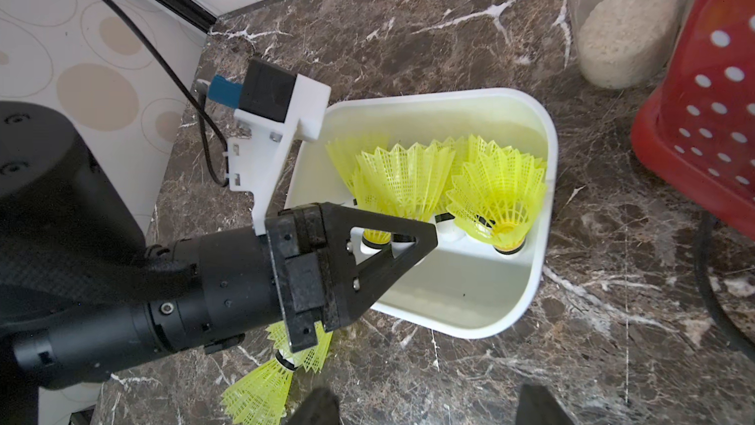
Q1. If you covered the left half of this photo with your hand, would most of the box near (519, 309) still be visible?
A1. yes

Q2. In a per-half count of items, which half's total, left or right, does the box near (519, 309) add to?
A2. right

